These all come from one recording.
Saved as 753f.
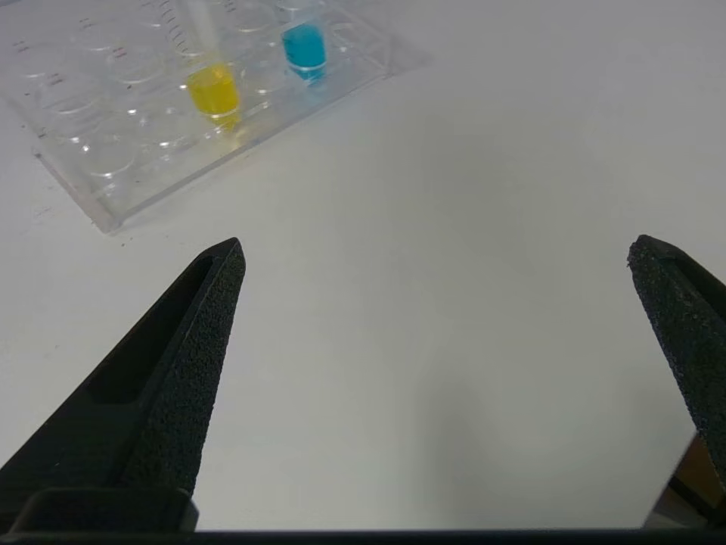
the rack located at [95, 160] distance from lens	33.4 cm
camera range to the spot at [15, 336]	27.2 cm
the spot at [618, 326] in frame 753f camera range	28.7 cm
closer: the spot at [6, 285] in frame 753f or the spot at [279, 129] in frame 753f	the spot at [6, 285] in frame 753f
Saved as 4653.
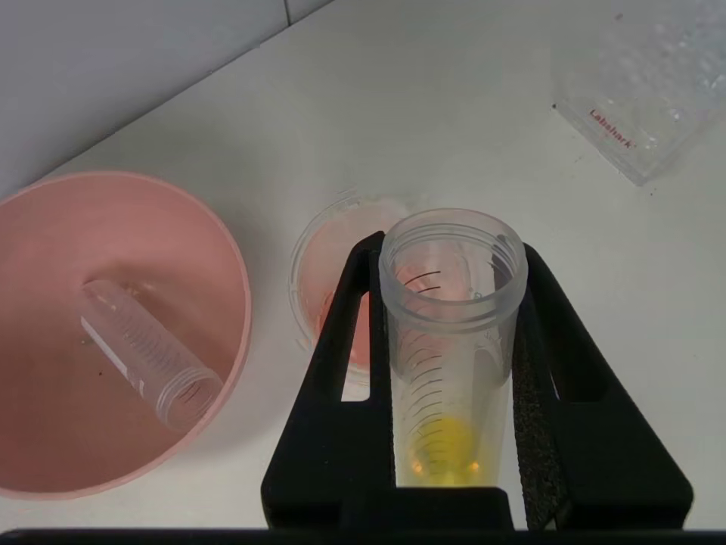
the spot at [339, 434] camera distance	7.4 cm
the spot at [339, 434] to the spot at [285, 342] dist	23.9 cm
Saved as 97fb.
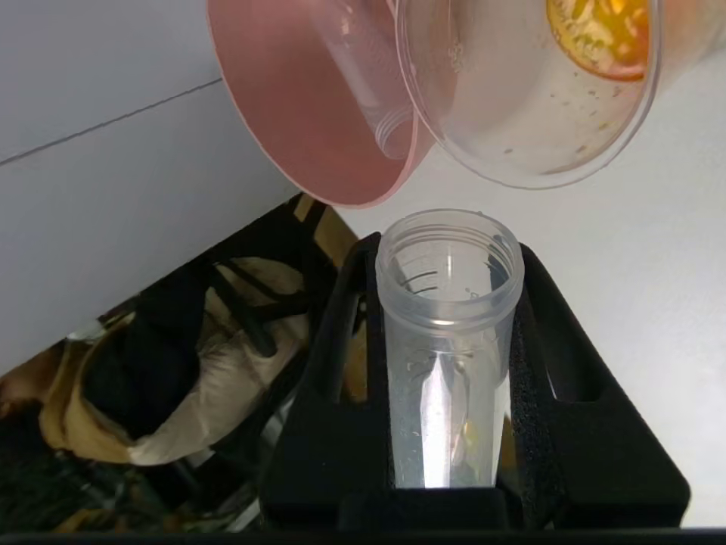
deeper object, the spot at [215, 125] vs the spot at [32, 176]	the spot at [215, 125]
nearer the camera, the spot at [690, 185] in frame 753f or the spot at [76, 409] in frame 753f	the spot at [76, 409] in frame 753f
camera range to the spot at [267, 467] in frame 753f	24.1 cm
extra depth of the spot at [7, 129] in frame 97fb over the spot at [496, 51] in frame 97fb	9.7 cm
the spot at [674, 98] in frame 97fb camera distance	20.1 cm
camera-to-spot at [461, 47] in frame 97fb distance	26.2 cm
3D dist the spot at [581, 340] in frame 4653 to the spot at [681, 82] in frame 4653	37.7 cm
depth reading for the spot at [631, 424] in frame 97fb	7.0 cm
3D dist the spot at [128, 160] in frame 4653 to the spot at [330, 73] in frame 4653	15.4 cm
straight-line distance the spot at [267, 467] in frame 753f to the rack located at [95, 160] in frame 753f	23.2 cm
